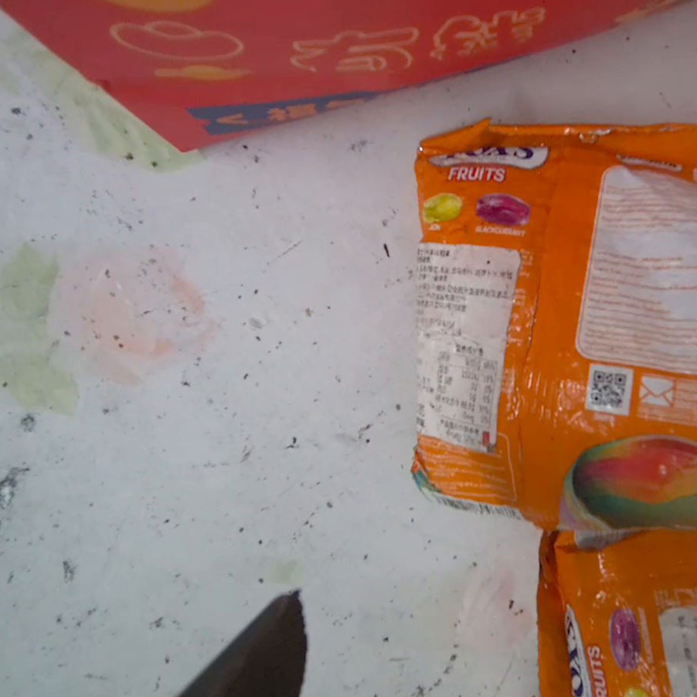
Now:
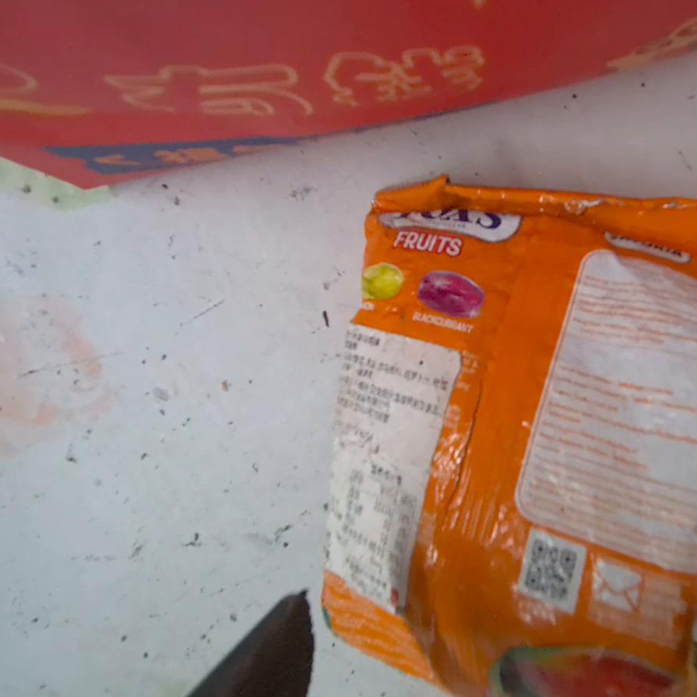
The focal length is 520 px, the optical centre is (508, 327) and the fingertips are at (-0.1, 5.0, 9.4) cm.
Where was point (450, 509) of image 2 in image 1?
[526, 363]
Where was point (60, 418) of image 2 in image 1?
[174, 349]
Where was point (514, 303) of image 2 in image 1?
[554, 211]
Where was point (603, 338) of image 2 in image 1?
[626, 229]
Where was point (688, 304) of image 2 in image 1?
[687, 198]
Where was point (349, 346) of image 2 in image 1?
[423, 260]
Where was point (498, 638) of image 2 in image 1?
[571, 447]
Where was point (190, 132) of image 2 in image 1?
[312, 89]
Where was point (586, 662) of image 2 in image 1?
[639, 446]
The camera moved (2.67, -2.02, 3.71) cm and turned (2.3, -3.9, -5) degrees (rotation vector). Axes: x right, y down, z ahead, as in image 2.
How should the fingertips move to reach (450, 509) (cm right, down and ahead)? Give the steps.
In image 1: (526, 363)
Lens distortion: small
Corrected for the turn = (526, 363) rotated by (-2.3, 3.9, 5) degrees = (558, 387)
Parallax in y = 387 - 509 = -122 px
Pixels from centre = 387 - 327 = 60 px
Depth = (focal length * move down - pixels from centre * move ahead) / parallax = (520 * (-2.02) - 60 * 3.71) / (-122) = (-1050.4 - 222.6) / (-122) = -1273 / (-122) = 10.4 cm
Right of the camera ≈ -1.2 cm
Down from the camera ≈ 3.4 cm
From the fingertips = (right, down, depth) - fingertips = (-1.2, 3.4, 10.4) - (-0.1, 5.0, 9.4) = (-1.1, -1.6, 1.0) cm
Between the fingers? no
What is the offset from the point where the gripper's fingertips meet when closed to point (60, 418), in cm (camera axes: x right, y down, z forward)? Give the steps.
In image 1: (174, 349)
Lens distortion: small
Corrected for the turn = (174, 349) rotated by (-2.3, 3.9, 5) degrees = (220, 342)
Parallax in x = 220 - 60 = 160 px
Pixels from centre = 220 - 508 = -288 px
Depth = (focal length * move right - pixels from centre * move ahead) / parallax = (520 * 2.67 - (-288) * 3.71) / 160 = (1388.4 - (-1068.48)) / 160 = 2456.88 / 160 = 15.4 cm
Right of the camera ≈ -13.3 cm
Down from the camera ≈ 2.5 cm
From the fingertips = (right, down, depth) - fingertips = (-13.3, 2.5, 15.4) - (-0.1, 5.0, 9.4) = (-13.2, -2.5, 6.0) cm
Between the fingers? no
